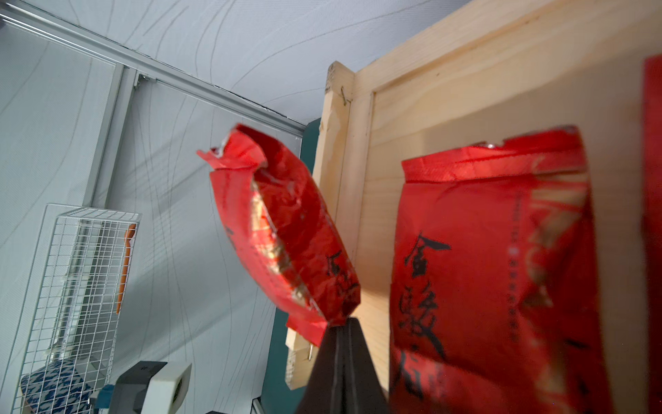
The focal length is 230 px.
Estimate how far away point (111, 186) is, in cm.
45.8
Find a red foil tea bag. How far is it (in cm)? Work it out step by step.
Location: (279, 226)
Edge pixels: (231, 132), (331, 325)
Span in pixels = √((331 - 231)² + (325 - 132)²) = 217 px
True span ≈ 6.7 cm
Depth = focal length × true span / span in pixels = 230 × 6.7 / 217 = 7.1 cm
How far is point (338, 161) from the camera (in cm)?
13.9
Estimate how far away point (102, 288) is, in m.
0.428
